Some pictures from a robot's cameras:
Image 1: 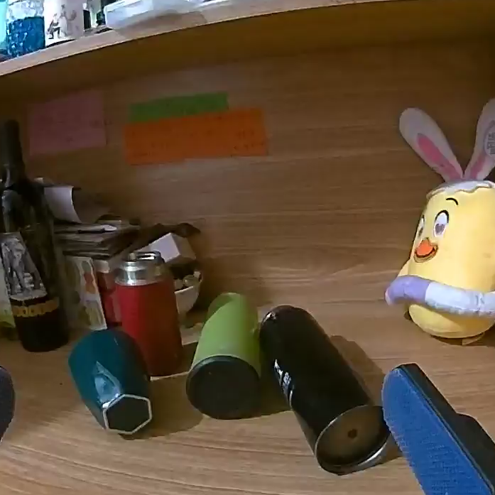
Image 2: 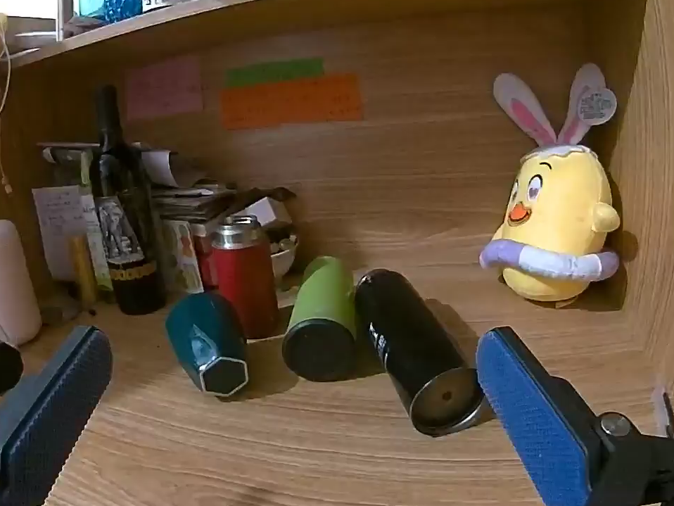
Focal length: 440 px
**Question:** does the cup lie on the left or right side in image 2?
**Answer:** left

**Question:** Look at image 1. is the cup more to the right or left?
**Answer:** left

